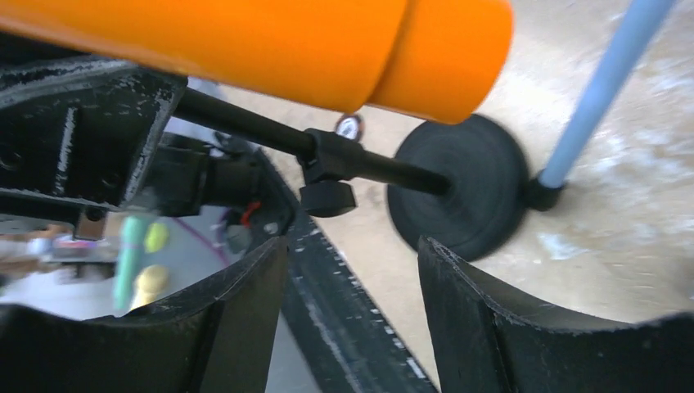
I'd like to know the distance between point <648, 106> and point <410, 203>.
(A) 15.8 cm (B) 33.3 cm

(A) 15.8 cm

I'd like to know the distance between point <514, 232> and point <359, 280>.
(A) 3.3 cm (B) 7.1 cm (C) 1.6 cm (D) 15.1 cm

(D) 15.1 cm

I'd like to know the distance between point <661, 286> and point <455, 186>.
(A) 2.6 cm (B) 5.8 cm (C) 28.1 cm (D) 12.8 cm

(D) 12.8 cm

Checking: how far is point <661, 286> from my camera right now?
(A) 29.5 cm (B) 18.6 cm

(B) 18.6 cm

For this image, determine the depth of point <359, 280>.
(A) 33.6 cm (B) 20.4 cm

(A) 33.6 cm

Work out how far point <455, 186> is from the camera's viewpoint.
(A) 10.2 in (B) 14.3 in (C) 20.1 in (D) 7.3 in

(A) 10.2 in

